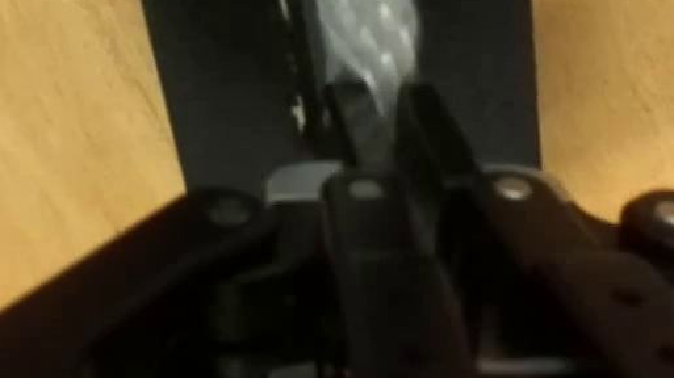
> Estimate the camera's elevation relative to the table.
212 mm.
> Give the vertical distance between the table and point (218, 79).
61 mm.
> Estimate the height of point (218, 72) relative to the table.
61 mm.
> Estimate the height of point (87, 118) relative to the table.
0 mm.
